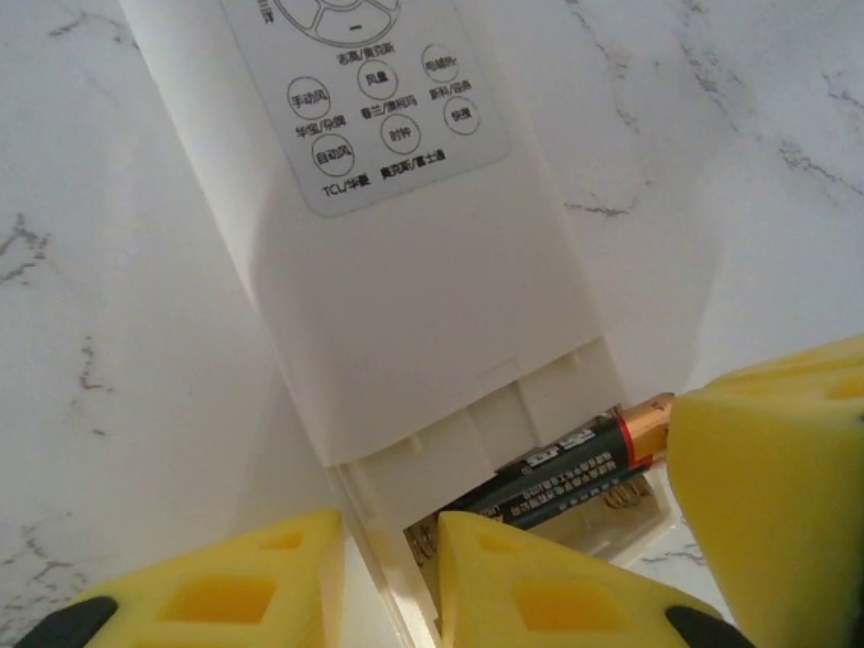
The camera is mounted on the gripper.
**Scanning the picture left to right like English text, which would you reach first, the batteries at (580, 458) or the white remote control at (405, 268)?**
the white remote control

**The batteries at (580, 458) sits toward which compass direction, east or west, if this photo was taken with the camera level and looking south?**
west

